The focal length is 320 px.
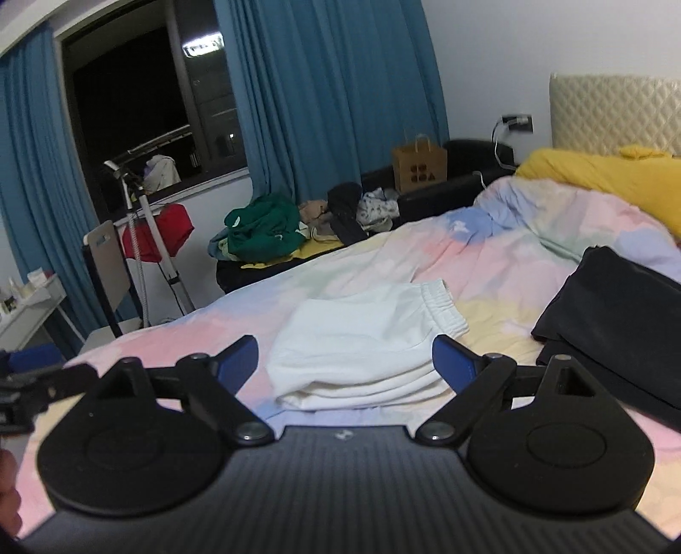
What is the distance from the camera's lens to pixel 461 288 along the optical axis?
2.248 ft

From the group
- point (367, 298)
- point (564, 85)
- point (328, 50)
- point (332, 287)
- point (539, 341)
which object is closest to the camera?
point (539, 341)

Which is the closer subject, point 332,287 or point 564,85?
point 332,287

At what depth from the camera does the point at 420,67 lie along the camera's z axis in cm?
187.2

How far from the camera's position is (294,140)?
1781 millimetres

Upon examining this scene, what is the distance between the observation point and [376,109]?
6.198 ft

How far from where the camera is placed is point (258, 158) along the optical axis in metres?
1.73

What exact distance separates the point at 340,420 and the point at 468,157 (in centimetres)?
173.8

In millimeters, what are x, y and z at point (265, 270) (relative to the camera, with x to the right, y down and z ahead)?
(-383, 11, 1448)

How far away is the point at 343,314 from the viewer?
0.61 metres

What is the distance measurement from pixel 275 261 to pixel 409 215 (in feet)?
2.16

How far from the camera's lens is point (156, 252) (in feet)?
4.69

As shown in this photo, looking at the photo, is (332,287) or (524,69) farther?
(524,69)

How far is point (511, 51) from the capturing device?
1.25m

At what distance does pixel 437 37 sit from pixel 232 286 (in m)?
2.04

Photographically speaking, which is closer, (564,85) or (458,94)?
(564,85)

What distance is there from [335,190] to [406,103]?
0.88 metres

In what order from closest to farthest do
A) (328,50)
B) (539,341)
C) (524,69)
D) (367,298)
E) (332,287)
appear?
(539,341)
(367,298)
(332,287)
(524,69)
(328,50)

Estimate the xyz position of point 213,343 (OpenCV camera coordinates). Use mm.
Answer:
(-308, 172, 670)

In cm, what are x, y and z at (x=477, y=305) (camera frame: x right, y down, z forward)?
(26.8, 7.7, 61.9)

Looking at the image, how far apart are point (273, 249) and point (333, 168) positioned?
0.76 meters

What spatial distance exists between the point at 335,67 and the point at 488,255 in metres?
1.58

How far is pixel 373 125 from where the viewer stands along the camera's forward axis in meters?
1.93
